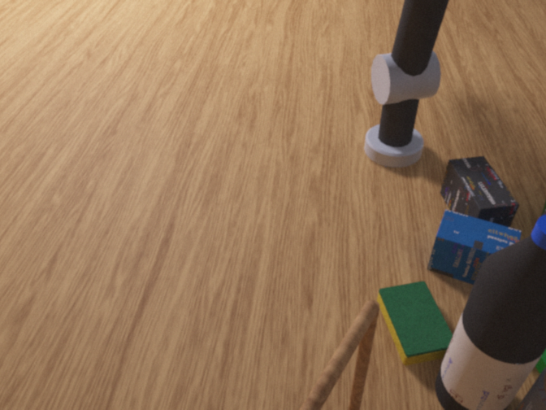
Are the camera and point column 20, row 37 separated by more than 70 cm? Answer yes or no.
yes

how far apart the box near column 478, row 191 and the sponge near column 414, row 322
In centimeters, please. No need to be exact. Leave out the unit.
26

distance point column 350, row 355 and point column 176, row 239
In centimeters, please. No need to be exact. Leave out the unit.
66

